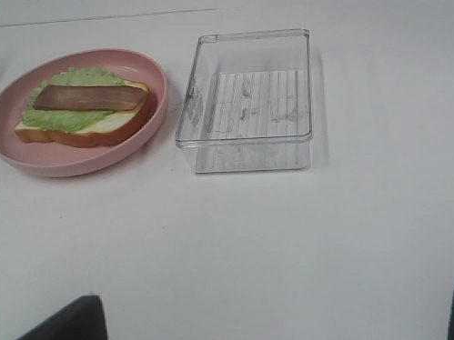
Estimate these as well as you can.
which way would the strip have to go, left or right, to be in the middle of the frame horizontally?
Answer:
right
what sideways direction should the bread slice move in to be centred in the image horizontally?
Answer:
right
